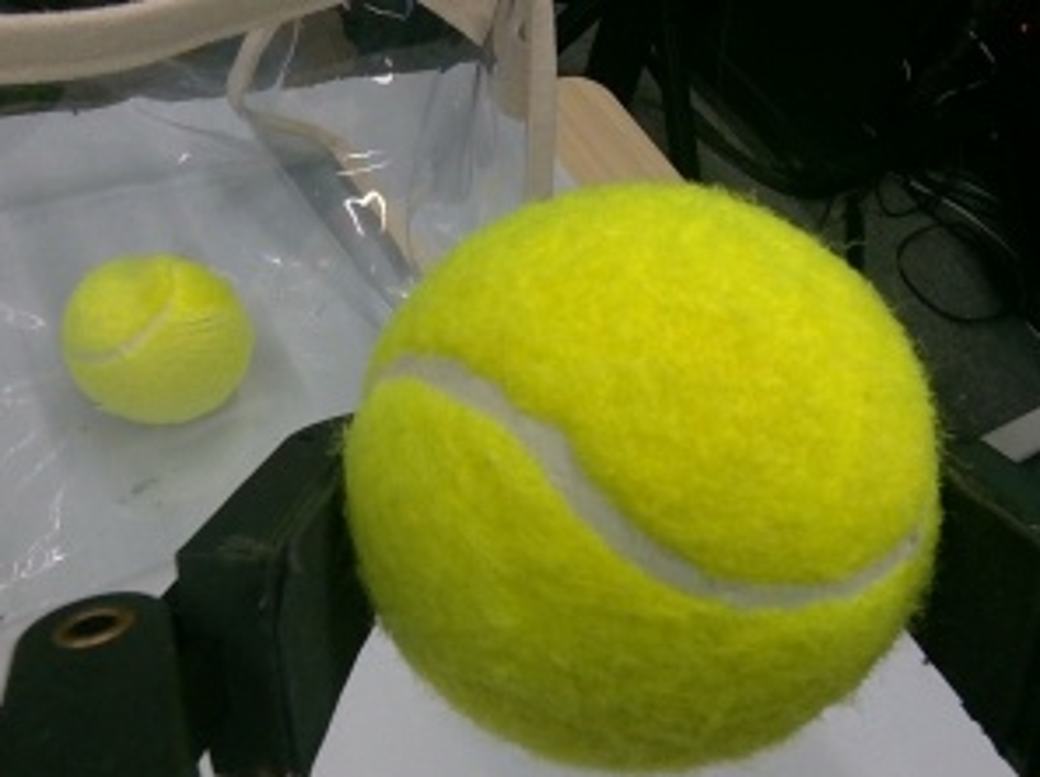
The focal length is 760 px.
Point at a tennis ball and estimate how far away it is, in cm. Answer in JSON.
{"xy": [642, 453], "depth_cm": 6.1}
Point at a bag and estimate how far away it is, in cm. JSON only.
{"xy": [278, 138], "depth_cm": 39.5}
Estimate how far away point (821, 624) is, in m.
0.06
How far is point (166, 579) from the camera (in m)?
0.28
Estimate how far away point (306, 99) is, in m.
0.43
